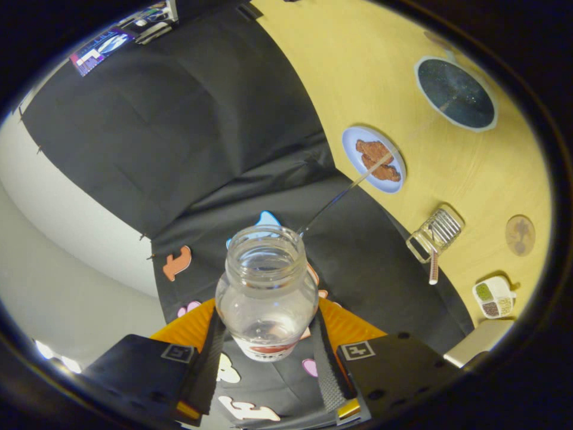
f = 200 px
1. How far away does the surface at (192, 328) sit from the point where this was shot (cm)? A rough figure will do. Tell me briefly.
About 9 cm from the camera.
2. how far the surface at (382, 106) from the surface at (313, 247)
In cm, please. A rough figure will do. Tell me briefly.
Best guess: 61 cm.
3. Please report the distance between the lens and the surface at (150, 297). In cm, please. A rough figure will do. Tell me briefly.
213 cm from the camera.
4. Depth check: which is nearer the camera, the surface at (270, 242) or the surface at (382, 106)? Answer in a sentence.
The surface at (270, 242) is in front.
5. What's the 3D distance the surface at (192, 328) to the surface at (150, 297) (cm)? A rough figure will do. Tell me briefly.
Around 311 cm.
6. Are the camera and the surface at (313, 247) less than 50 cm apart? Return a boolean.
false
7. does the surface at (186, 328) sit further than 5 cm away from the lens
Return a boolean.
true
